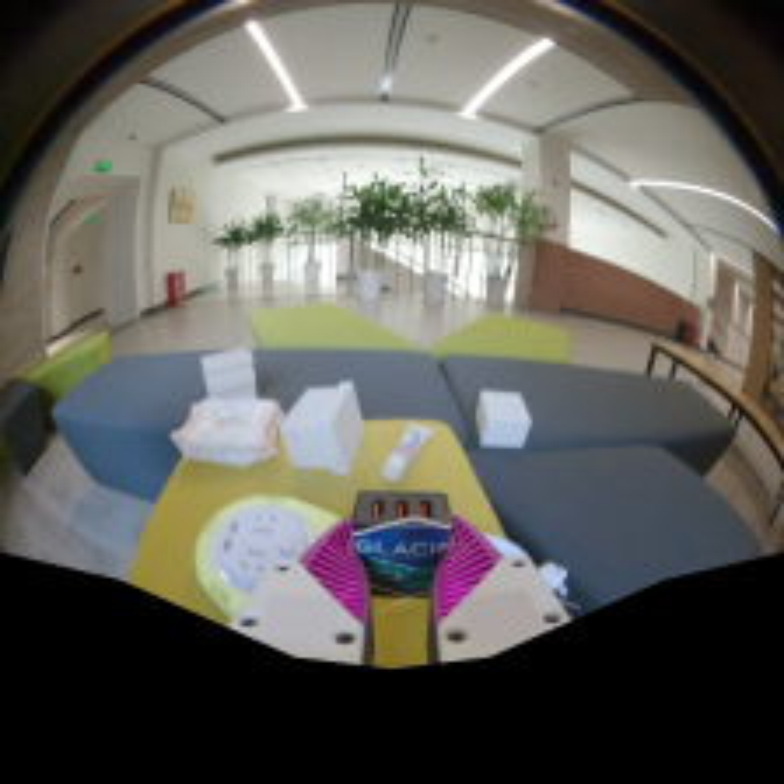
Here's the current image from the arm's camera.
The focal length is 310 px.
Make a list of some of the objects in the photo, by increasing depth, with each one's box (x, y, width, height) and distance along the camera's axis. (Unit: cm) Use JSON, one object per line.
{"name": "wooden table", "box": [130, 420, 374, 248], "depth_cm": 20.2}
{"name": "white box", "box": [280, 382, 84, 94], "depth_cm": 34.0}
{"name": "white tube", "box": [382, 424, 48, 59], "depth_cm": 40.7}
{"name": "white box", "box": [476, 388, 56, 60], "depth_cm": 49.2}
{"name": "white box", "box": [203, 350, 56, 49], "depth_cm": 53.4}
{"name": "lime green sofa", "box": [252, 304, 168, 46], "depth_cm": 115.1}
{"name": "lime green sofa", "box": [430, 315, 140, 49], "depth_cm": 116.3}
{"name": "green potted plant", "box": [340, 175, 66, 126], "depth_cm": 330.1}
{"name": "green potted plant", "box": [402, 158, 36, 143], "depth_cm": 331.1}
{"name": "green potted plant", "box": [424, 186, 45, 115], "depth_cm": 344.5}
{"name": "green potted plant", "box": [472, 182, 78, 126], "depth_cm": 350.2}
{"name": "red fire extinguisher box", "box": [168, 270, 18, 34], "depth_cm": 379.9}
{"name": "green potted plant", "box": [214, 220, 34, 70], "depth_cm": 477.5}
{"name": "green potted plant", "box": [248, 214, 36, 73], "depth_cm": 484.7}
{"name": "green potted plant", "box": [287, 196, 49, 91], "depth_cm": 490.5}

